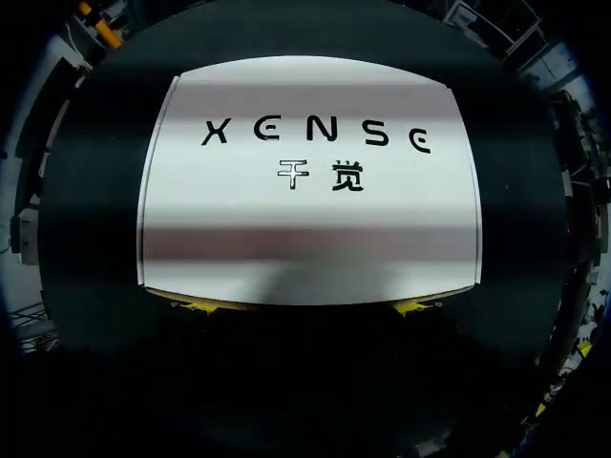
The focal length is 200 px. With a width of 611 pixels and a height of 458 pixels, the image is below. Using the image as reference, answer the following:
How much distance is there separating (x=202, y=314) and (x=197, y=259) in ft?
0.085

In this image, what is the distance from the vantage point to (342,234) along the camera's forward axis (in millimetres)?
85

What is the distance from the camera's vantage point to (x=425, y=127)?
0.297 ft

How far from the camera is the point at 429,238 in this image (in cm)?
8.7

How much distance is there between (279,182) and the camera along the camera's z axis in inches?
3.33

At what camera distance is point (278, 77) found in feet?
0.299

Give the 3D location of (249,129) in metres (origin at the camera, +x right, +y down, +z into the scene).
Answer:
(-0.028, -0.046, 0.087)

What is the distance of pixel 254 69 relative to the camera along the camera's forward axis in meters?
0.091

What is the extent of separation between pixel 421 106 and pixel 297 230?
0.341 feet

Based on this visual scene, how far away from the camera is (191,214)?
8.2cm

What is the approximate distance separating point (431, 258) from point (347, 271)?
45 millimetres

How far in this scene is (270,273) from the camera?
0.084m

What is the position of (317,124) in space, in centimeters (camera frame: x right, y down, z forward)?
(0.5, -4.7, 8.8)

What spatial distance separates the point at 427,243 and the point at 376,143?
0.180 feet

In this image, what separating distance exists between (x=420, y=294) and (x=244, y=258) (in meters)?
0.086

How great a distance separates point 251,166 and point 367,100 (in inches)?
2.75

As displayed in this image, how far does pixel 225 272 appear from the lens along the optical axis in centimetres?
8.3

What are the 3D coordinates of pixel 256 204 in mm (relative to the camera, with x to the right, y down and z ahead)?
(-21, -8, 83)
